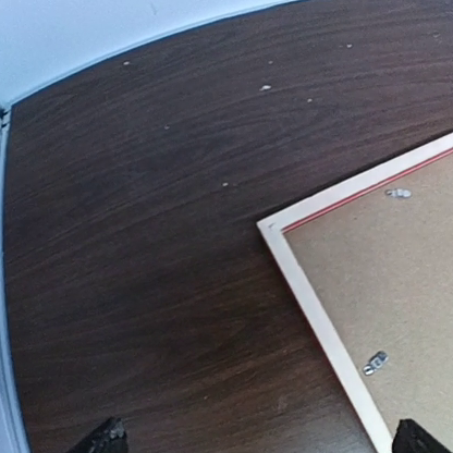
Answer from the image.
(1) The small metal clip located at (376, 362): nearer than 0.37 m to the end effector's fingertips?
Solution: Yep.
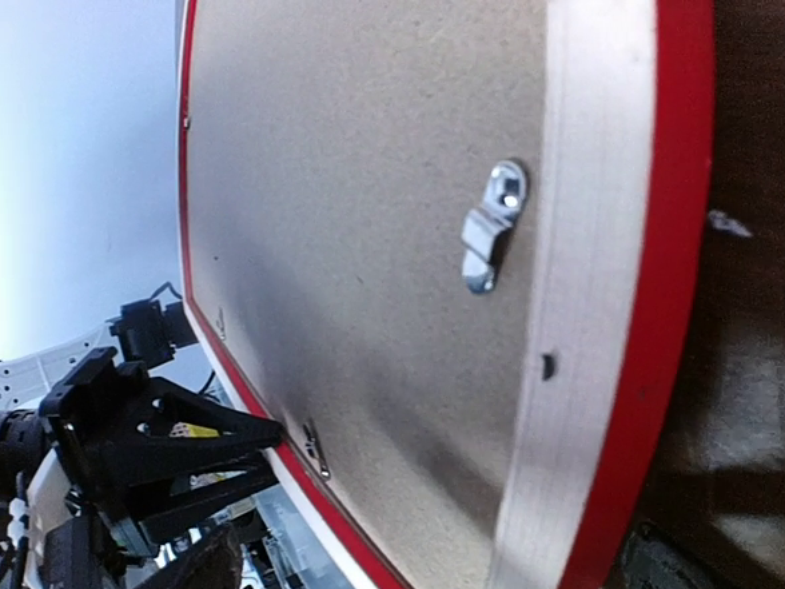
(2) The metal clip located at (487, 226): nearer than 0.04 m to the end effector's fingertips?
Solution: Nope.
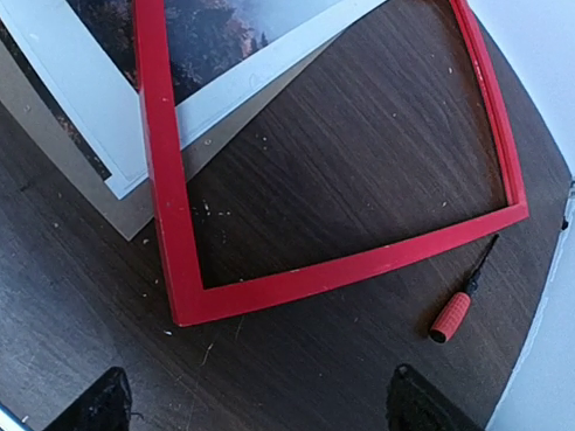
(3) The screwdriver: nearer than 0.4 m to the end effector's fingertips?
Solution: Yep.
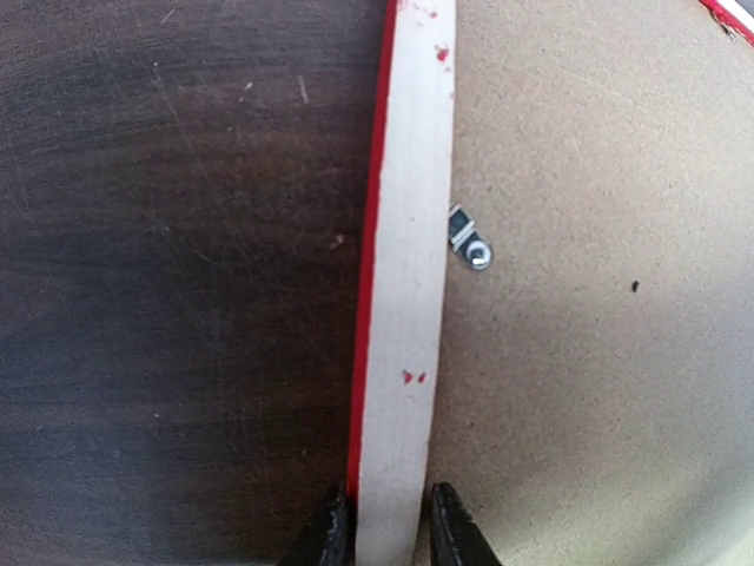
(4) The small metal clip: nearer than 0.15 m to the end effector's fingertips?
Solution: Yep.
